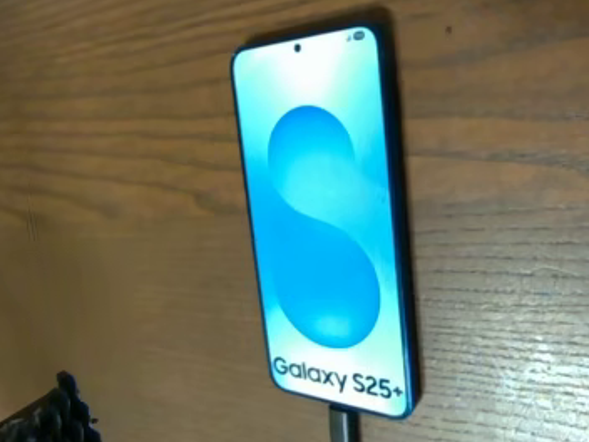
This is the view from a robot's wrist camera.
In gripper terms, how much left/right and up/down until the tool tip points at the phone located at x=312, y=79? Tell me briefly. It needs 1.3 centimeters left and 3.2 centimeters up.
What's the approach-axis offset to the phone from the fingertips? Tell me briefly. Approx. 14.3 centimeters.
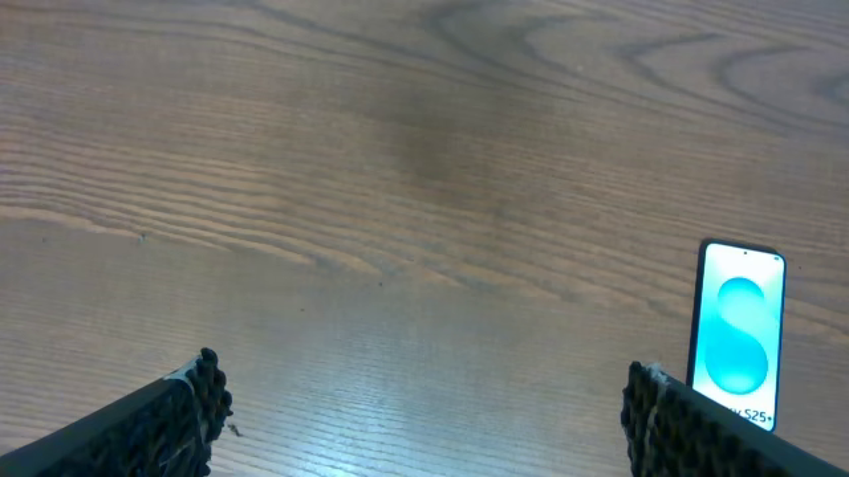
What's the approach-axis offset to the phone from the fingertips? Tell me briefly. Approx. 24.4 centimeters.
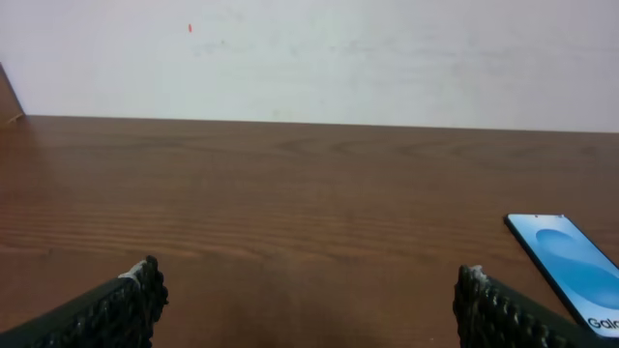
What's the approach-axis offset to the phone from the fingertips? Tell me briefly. Approx. 15.9 centimeters.
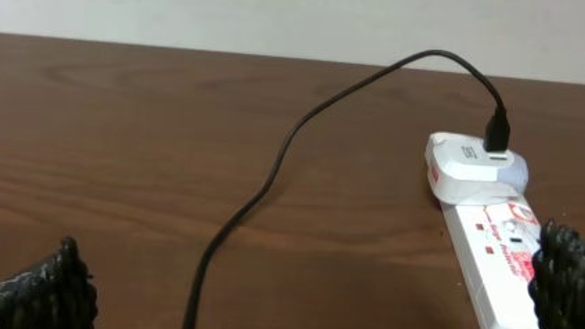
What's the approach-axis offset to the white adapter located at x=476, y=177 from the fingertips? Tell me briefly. Approx. 20.8 centimeters.
